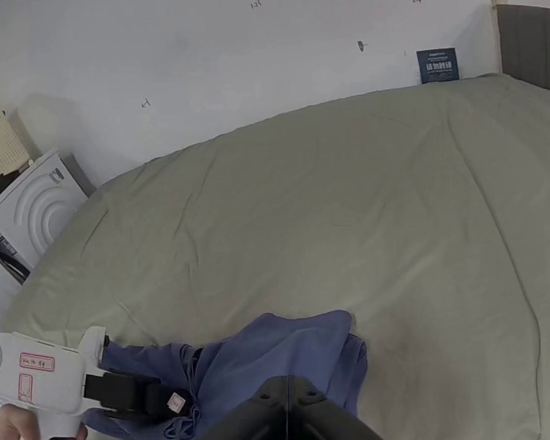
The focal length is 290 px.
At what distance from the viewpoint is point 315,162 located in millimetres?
637

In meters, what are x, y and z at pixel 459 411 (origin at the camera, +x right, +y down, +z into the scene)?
(0.174, 0.173, 0.186)

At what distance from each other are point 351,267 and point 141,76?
50.37 inches

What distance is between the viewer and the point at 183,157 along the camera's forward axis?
1076 millimetres

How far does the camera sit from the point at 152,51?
1.064m

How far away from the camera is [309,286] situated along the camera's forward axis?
1.224 feet

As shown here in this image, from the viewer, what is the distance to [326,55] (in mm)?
1026

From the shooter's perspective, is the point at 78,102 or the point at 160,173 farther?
the point at 78,102

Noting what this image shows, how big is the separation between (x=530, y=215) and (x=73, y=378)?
60.8 centimetres

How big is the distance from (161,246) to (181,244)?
0.062 meters

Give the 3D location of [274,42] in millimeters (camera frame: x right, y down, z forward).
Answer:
(-8, -715, 1017)

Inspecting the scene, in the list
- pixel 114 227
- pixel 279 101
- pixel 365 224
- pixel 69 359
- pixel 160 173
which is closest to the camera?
pixel 69 359

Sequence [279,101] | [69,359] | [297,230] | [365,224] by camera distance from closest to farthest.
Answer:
[69,359] → [365,224] → [297,230] → [279,101]

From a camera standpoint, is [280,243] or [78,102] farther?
[78,102]

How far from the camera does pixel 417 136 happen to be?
581 mm

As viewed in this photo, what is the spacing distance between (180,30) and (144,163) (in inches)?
24.98

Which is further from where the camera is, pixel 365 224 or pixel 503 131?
pixel 503 131

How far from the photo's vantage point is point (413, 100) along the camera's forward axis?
78.3cm

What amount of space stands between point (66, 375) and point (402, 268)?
0.399m

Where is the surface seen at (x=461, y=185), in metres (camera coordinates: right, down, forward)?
(0.313, -0.068, 0.416)

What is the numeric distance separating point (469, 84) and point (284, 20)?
722 mm

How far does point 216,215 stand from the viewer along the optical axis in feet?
1.979

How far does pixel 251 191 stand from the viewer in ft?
2.069
